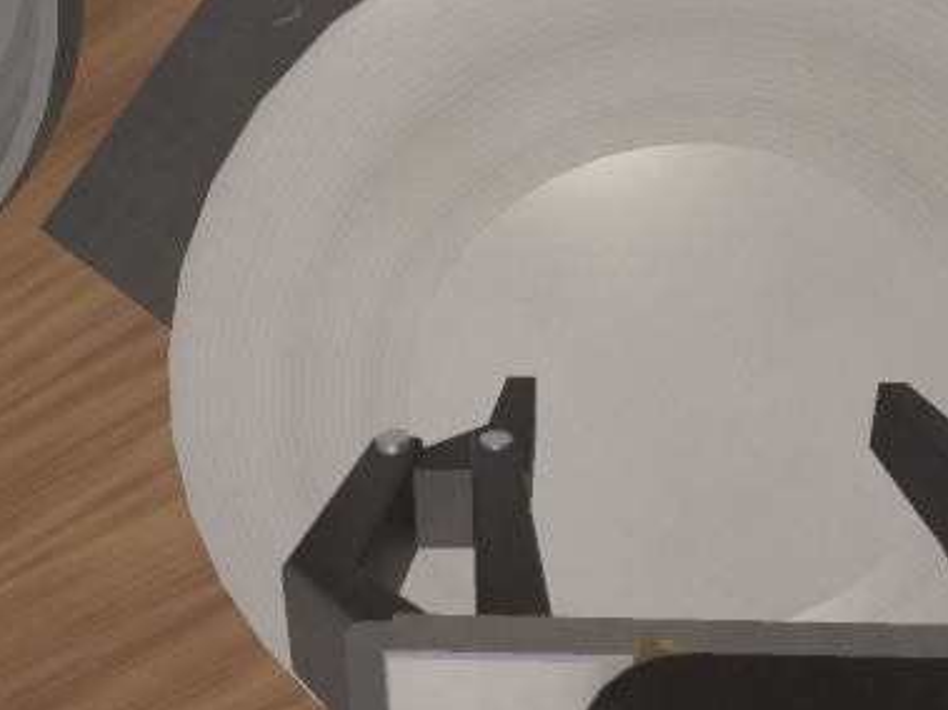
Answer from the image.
How far is it from the fingertips to the plate at <691, 248>? Answer: 3.6 cm
How far away from the fingertips is the spot at pixel <699, 401>? Answer: 3.0 cm
